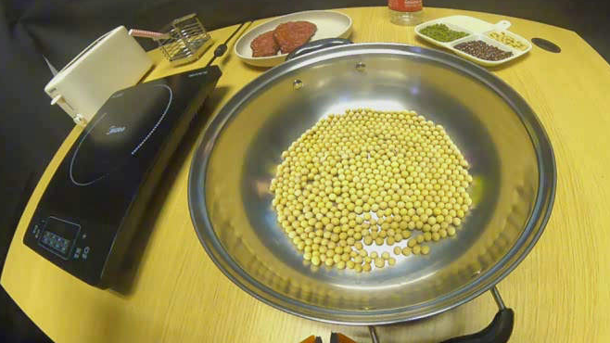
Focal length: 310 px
Which of the two, the black induction cooktop at (117, 163) or the wide steel pot at (243, 181), is further from the camera?
The black induction cooktop
What's the distance from my viewpoint to the white toaster at (95, 72), in cm? A rough figure will do.
47 centimeters
Which one's nearer, the point at (489, 242) or the point at (288, 238)?
The point at (489, 242)
So how far away from us is the point at (270, 225) in this picture, in cm? A rough figure will do.
23 centimeters
Say which is more distant from the camera: the point at (187, 121) or the point at (465, 253).
The point at (187, 121)
